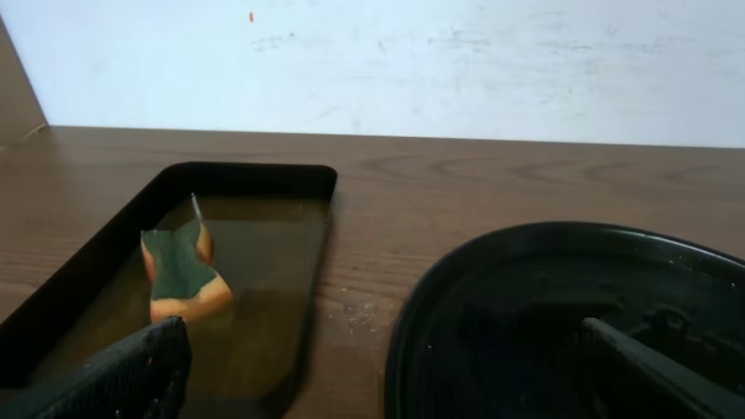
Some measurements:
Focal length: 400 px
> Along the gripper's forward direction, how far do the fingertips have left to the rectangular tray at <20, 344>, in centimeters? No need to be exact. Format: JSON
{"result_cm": 11}
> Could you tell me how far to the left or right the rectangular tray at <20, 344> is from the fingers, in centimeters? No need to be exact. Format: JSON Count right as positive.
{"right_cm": -23}
